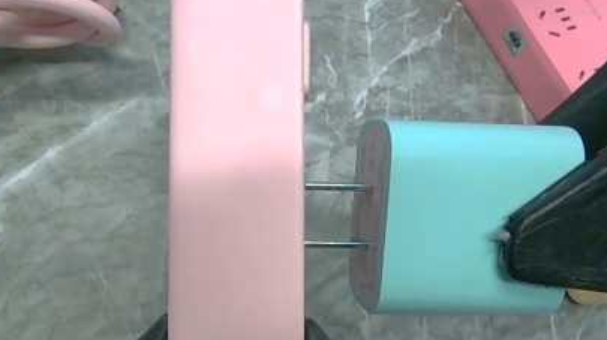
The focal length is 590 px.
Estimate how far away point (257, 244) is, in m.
0.113
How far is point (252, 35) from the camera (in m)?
0.114
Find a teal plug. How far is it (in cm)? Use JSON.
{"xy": [447, 181], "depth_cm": 11.9}
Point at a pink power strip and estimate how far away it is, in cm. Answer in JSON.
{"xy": [555, 9], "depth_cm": 33.4}
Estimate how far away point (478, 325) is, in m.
0.265
